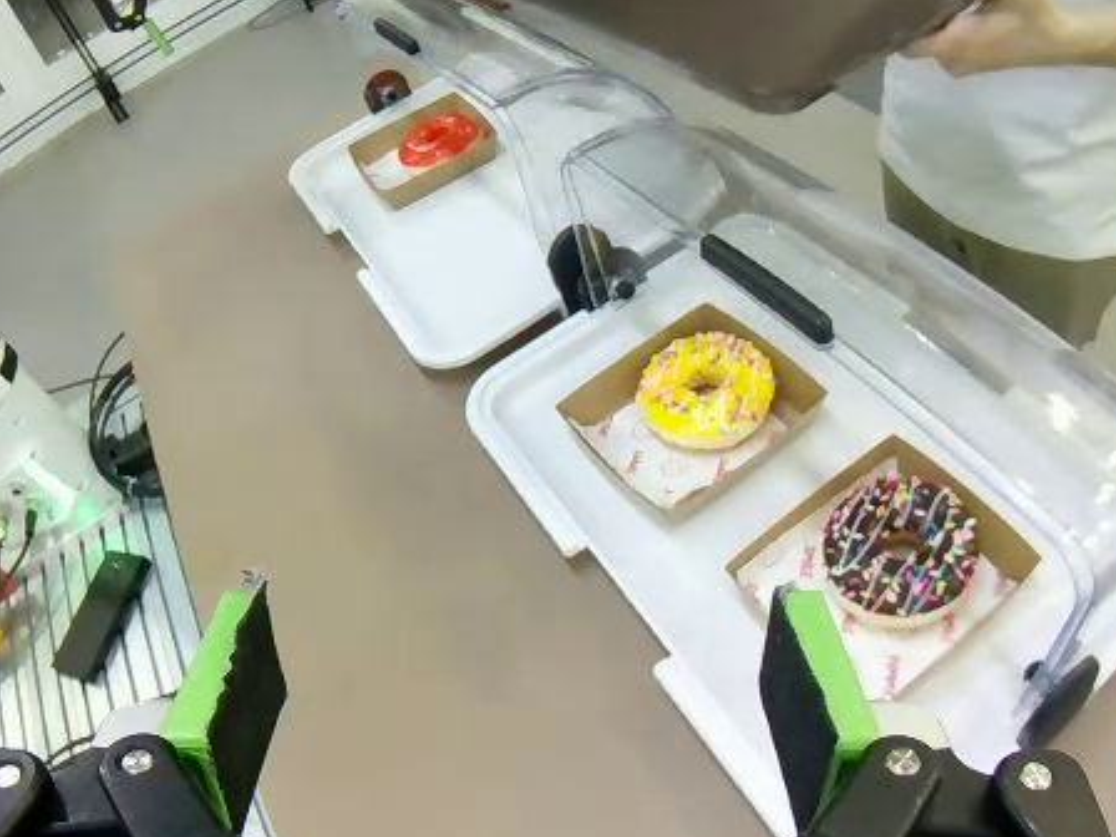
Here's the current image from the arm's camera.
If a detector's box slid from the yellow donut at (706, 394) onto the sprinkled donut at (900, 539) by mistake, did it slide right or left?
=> right
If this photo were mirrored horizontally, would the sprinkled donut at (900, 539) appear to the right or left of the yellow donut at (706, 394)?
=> left
